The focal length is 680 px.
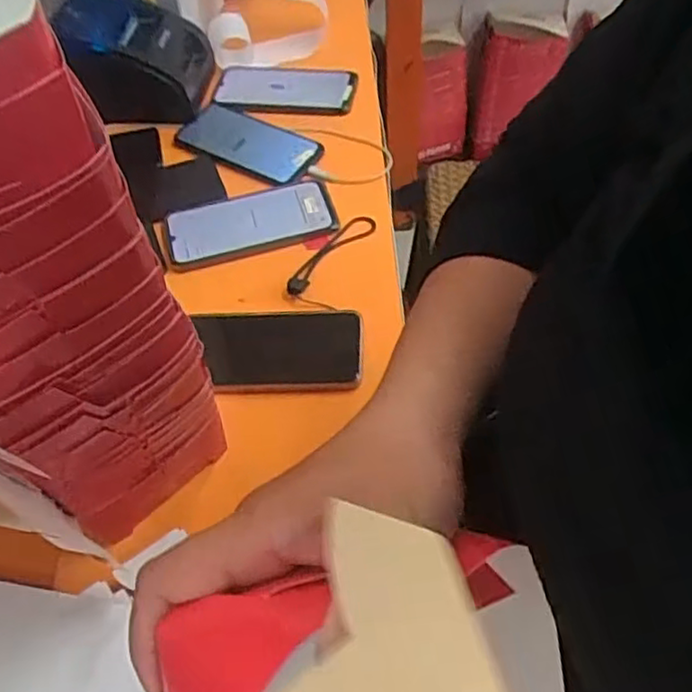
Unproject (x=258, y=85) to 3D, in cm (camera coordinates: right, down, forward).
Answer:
(-10.5, -31.3, 81.7)

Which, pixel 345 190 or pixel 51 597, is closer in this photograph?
pixel 51 597

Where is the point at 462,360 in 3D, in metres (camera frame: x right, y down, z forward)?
(0.047, 0.006, 0.274)

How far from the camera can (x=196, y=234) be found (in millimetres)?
672

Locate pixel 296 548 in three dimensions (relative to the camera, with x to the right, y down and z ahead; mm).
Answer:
(-16, 67, 224)

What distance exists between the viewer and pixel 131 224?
1.013ft

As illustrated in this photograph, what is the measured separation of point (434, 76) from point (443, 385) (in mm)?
1423

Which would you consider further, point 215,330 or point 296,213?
point 296,213

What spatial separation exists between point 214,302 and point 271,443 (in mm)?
144

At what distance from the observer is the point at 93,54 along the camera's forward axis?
729 millimetres

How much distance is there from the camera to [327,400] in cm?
56.3

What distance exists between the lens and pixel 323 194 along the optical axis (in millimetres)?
708

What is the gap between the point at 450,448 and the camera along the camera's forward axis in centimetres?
24.6

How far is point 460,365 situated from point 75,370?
0.629ft

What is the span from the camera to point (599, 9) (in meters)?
1.50

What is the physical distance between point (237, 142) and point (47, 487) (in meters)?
0.46

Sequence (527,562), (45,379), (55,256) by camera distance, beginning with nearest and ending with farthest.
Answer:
(527,562) → (55,256) → (45,379)

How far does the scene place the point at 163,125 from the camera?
0.78 m

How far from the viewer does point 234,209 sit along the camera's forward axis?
698 millimetres

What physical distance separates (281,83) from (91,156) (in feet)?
1.97

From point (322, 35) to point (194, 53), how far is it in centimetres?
19.4

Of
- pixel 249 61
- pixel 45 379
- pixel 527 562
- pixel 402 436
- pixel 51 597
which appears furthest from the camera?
pixel 249 61
